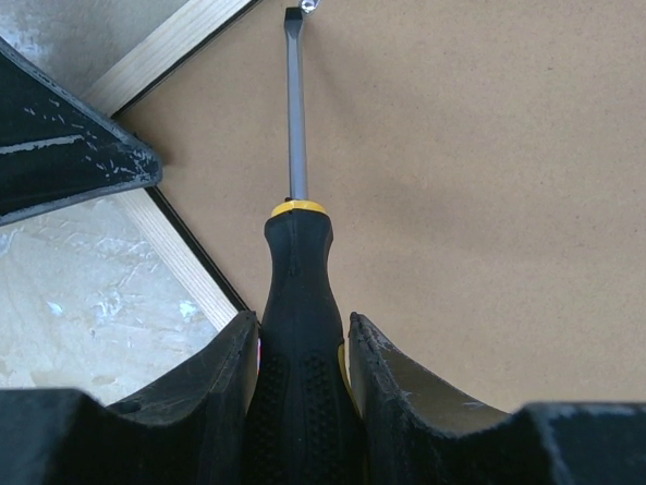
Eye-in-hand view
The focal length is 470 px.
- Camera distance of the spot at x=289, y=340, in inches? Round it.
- approximately 5 in
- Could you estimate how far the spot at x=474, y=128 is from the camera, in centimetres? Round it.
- approximately 20 cm
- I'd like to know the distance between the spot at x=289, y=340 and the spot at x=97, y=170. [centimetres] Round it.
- approximately 11 cm
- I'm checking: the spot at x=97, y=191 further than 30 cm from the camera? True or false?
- false
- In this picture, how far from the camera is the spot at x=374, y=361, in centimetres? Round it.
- approximately 10 cm
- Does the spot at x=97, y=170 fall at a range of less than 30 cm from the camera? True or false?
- true
